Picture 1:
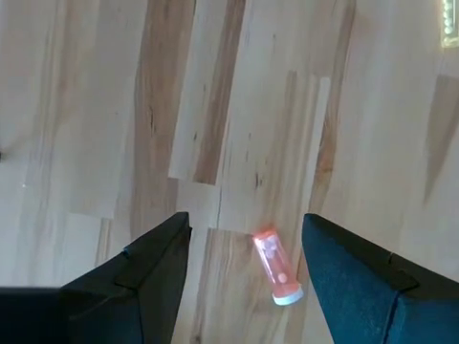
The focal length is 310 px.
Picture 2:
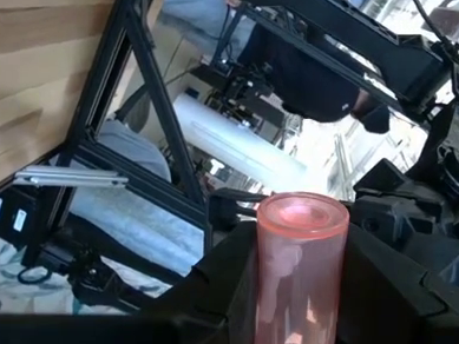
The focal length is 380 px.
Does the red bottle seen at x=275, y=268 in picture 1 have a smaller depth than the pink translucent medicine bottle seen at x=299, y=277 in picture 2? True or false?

False

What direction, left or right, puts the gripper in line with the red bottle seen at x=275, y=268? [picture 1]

Right

